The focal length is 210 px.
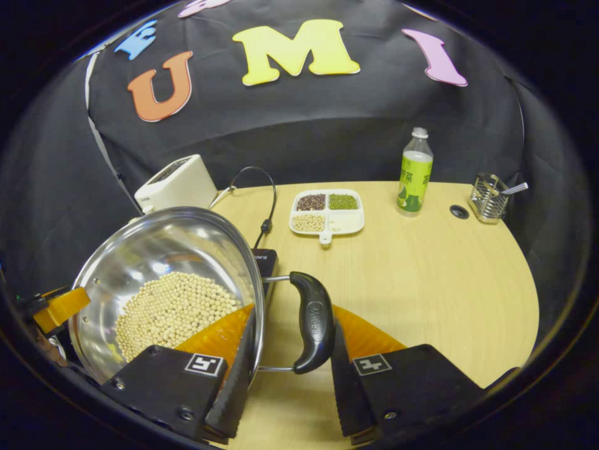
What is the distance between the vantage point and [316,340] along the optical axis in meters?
0.093

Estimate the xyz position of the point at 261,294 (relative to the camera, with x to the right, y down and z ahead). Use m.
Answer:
(-0.024, 0.051, 0.121)

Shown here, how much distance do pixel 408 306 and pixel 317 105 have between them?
62.3 cm

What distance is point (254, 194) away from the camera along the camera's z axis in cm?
58.9

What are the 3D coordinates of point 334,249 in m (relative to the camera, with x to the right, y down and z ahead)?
(0.068, 0.053, 0.376)

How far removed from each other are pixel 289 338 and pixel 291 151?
0.605 m

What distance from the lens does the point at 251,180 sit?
0.723 meters

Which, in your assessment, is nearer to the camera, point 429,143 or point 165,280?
point 165,280

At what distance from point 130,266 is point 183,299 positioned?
107mm

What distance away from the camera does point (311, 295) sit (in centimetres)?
11.8

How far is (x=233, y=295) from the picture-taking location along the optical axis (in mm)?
186

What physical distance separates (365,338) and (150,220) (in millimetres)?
267

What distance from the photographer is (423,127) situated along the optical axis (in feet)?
1.597

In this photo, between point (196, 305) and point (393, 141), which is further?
point (393, 141)

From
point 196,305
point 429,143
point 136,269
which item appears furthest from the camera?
point 429,143

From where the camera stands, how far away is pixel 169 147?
2.015ft

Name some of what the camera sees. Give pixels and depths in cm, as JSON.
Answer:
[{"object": "bench", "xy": [436, 280], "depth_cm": 27.2}]

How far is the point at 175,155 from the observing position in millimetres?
643
